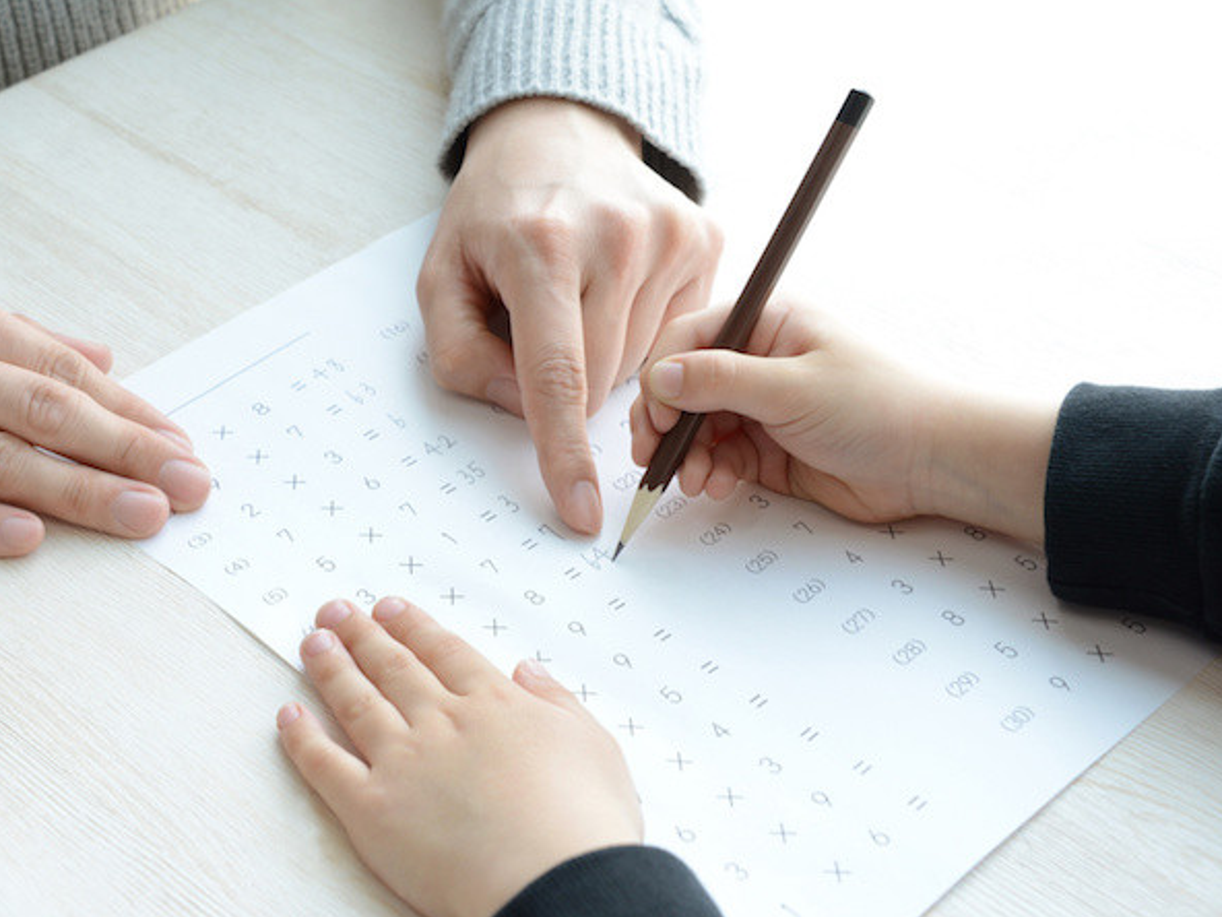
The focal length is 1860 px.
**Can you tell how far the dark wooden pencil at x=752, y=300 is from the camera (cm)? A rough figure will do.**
That's 54 cm.

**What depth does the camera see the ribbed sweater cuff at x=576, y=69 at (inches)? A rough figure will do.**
Depth: 25 in.

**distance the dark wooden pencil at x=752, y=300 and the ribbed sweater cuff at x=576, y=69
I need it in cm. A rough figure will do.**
approx 13 cm

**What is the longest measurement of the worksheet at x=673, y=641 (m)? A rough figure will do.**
I make the worksheet at x=673, y=641 about 0.27 m.

